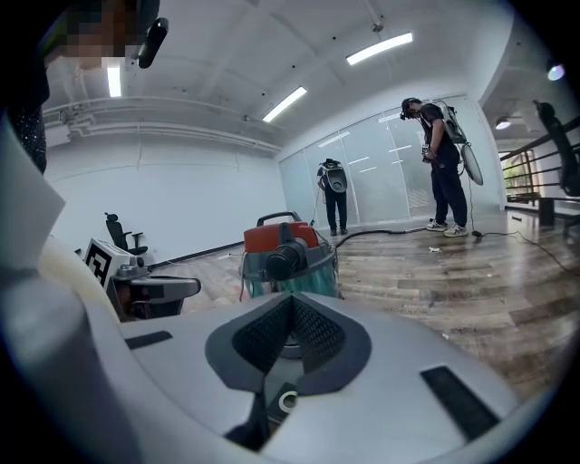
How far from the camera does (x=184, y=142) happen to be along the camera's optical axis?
8.517 ft

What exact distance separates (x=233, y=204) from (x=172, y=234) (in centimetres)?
170.7

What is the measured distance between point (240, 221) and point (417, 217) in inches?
169.23

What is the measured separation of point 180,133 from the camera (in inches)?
86.67

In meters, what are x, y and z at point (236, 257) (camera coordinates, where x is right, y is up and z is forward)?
(-0.912, -0.483, 2.119)

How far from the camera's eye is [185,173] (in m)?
2.670

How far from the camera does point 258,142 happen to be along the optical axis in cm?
360.6

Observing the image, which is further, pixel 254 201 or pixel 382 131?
pixel 254 201

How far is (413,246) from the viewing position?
1.105 meters

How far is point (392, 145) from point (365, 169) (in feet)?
2.644

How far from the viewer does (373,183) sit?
2744mm

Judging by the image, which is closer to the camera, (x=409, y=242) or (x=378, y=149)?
(x=409, y=242)

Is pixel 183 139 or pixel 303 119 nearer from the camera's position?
pixel 183 139

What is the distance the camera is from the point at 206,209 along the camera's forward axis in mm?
3041

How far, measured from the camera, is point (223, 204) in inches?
132.18

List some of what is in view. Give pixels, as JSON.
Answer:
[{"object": "glass wall", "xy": [381, 163]}]

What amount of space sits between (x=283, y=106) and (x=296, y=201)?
2.705 metres

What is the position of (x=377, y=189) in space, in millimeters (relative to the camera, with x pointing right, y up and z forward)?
(1908, 869, 2724)
